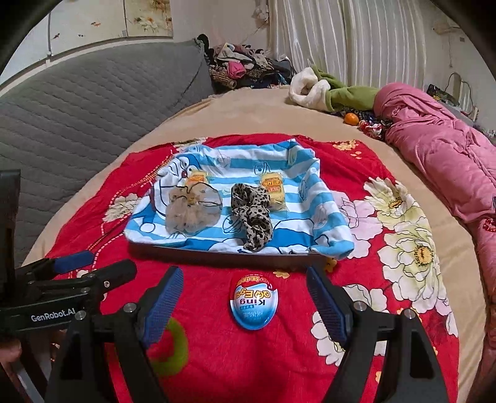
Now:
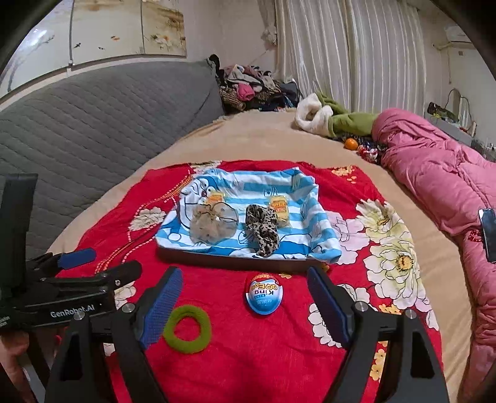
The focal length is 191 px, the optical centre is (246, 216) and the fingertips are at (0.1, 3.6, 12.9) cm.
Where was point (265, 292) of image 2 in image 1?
[254, 302]
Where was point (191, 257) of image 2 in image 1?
[164, 253]
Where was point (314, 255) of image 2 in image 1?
[319, 249]
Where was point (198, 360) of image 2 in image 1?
[175, 384]
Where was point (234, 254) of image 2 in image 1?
[215, 248]
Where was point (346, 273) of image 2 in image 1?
[357, 270]
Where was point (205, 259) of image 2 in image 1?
[181, 255]
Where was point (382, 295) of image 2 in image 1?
[400, 296]
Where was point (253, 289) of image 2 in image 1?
[238, 297]
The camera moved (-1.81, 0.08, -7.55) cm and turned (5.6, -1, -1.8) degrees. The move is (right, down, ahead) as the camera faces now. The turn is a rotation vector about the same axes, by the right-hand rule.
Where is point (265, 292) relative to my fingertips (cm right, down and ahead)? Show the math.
Match in image 1: (254, 302)
Lens distortion: small
With the camera's turn undone = (254, 302) rotated by (-5.6, 1, 1.8) degrees = (255, 326)
Shift in y = 326 - 292 = 34 px
Pixels from centre = 326 - 216 = 110 px
Depth = (focal length · move down - pixels from centre · move ahead) / shift = (191 · 0.08 - 110 · (-7.55)) / 34 = (15.28 - (-830.5)) / 34 = 845.78 / 34 = 24.9 cm
Right of the camera ≈ 2.6 cm
Down from the camera ≈ 10.5 cm
Offset = (right, down, depth) - fingertips = (2.6, 10.5, 24.9) - (0.1, 3.6, 12.9) = (2.5, 6.9, 12.0) cm
Would the fingertips close on that exact spot? no
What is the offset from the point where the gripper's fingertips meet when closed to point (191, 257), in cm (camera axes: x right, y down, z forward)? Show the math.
Match in image 1: (164, 253)
Lens distortion: too large to triangulate
Depth by eye ≈ 33.7 cm
Right of the camera ≈ -10.1 cm
Down from the camera ≈ 7.6 cm
Offset = (right, down, depth) - fingertips = (-10.1, 7.6, 33.7) - (0.1, 3.6, 12.9) = (-10.2, 4.0, 20.8) cm
Would the fingertips close on that exact spot? no
